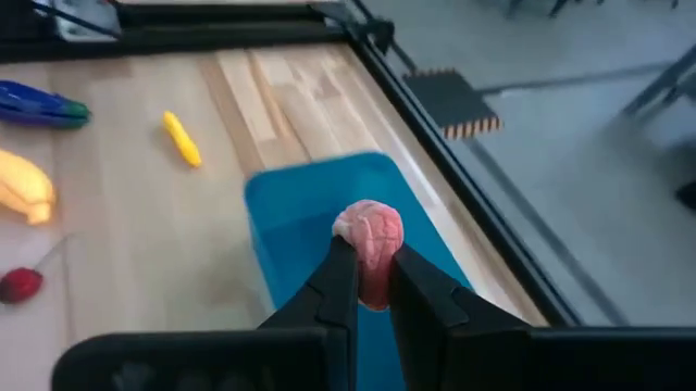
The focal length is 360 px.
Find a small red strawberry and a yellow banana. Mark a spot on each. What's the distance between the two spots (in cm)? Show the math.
Small red strawberry: pixel (23, 281), depth ≈ 22.8 cm
Yellow banana: pixel (187, 147), depth ≈ 32.3 cm
Difference in the image plane ≈ 11.9 cm
Depth difference = 32.3 - 22.8 = 9.5 cm
Total distance = √(difference in the image plane² + depth difference²) = √(11.9² + 9.5²) = 15.2 cm
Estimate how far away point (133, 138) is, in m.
0.32
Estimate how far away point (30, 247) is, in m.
0.25
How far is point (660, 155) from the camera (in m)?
2.22
